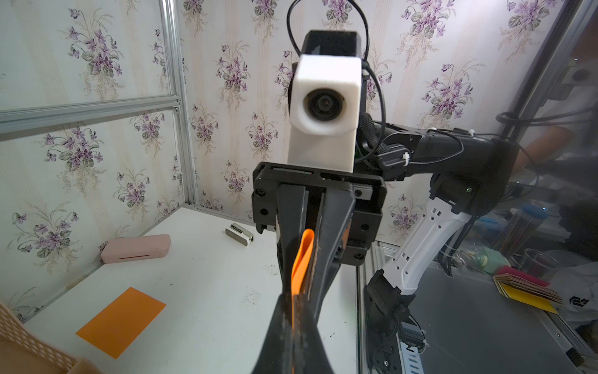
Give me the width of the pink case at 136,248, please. about 7.0 cm
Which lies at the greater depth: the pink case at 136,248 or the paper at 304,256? the pink case
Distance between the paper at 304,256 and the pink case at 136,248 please about 71.5 cm
